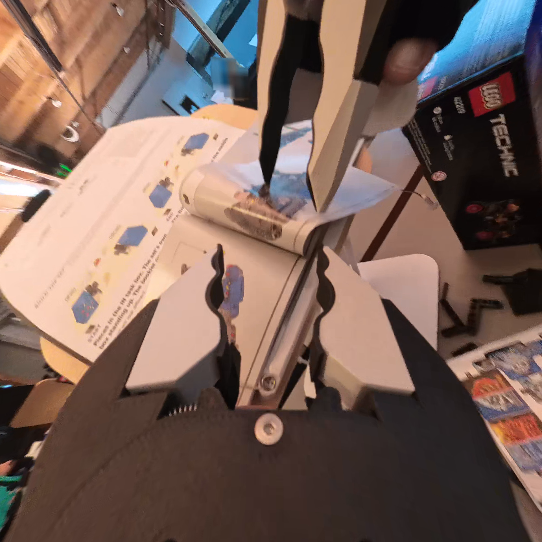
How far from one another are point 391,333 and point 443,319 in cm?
24.4

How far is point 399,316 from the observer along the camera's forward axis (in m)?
0.083

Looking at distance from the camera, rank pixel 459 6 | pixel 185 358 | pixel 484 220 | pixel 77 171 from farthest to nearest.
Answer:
pixel 77 171, pixel 484 220, pixel 459 6, pixel 185 358

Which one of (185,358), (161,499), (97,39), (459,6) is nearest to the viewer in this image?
(161,499)

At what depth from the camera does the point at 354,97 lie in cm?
9.7

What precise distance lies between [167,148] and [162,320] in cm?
26.8

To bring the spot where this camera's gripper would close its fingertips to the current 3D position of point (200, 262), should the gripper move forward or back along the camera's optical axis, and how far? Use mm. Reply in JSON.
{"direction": "back", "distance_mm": 38}

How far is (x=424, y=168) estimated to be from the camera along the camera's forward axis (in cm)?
21.1

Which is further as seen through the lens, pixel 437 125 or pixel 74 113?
pixel 74 113

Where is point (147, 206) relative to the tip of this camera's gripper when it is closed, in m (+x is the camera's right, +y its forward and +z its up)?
(-0.133, 0.093, 0.054)

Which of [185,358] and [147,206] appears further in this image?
[147,206]

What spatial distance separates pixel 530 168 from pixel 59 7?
5.978 metres

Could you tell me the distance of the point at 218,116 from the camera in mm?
282

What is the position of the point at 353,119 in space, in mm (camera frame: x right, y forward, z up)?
(38, 104, 69)

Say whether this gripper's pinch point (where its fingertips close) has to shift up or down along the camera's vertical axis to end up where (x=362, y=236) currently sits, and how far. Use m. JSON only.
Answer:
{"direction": "up", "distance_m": 0.048}

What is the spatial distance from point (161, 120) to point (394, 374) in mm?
377

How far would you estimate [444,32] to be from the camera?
0.095m

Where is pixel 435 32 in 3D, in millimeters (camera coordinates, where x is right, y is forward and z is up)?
(68, 94, 98)

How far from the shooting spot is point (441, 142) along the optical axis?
18.5cm

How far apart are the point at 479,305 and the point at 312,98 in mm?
257

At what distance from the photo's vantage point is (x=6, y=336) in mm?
4875

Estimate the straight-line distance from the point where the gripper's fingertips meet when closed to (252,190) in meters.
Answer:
0.063

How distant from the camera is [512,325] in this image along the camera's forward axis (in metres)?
0.217

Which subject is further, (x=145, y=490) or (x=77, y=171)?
(x=77, y=171)

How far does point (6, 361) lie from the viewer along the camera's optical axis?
464.1cm

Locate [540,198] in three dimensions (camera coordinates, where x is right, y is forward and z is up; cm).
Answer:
(22.7, 19.2, 6.1)

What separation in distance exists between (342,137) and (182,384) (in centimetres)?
12.1
